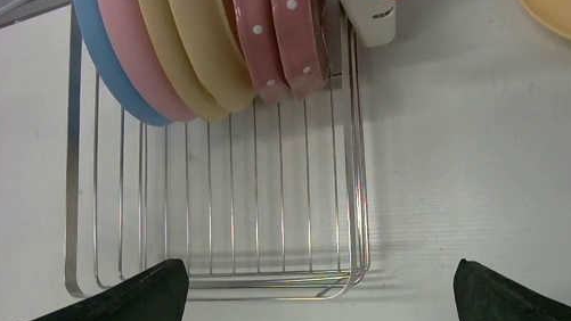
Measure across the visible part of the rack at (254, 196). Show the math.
Physical size ~ 30.6 cm
Opposite edges: (68, 153), (364, 148)
Apparent size = sqrt((364 - 68)**2 + (153 - 148)**2) = 296 px
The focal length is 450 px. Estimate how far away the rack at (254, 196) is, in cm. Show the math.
Depth = focal length * physical size / apparent size = 450 * 30.6 / 296 = 46.5 cm
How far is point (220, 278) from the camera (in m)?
0.503
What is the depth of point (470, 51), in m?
0.416
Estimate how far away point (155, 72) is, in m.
0.354
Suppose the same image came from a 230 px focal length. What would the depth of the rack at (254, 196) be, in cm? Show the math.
Depth = focal length * physical size / apparent size = 230 * 30.6 / 296 = 23.8 cm
